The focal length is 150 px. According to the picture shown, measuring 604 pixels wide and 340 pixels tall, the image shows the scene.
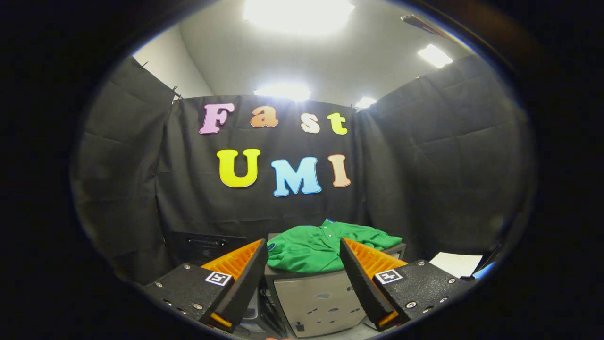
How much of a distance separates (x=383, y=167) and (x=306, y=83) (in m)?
2.164

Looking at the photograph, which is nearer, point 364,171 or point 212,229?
point 212,229

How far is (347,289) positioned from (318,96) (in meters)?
3.140

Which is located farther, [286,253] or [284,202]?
[284,202]

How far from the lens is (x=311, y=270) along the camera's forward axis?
27.0 cm

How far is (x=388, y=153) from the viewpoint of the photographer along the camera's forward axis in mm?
1089

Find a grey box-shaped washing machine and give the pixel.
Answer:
(317, 301)

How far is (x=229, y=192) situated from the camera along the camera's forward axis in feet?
3.128

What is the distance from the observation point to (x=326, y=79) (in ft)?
6.890

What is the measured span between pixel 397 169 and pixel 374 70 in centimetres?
208.4

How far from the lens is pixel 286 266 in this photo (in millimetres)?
270

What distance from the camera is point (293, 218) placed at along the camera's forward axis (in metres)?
1.039

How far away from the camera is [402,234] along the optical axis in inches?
34.00

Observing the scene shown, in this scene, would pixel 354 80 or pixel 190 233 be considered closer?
pixel 190 233

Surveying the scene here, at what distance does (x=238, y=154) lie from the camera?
40.25 inches

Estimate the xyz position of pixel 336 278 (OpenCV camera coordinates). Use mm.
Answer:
(69, 265, 270)

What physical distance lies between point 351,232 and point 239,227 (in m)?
0.782

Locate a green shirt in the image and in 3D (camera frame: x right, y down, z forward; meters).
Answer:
(314, 246), at (0.026, 0.222, 0.388)

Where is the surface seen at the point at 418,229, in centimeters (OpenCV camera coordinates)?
(75.8, 41.2, 77.5)
